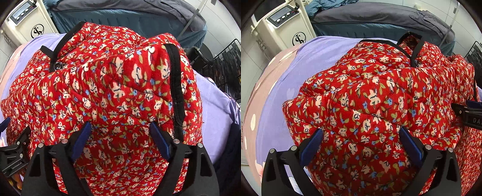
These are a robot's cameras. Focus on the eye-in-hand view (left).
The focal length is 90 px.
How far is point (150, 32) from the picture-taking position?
1.507 ft

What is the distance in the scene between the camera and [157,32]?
1.415 ft

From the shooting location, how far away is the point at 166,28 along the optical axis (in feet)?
1.21
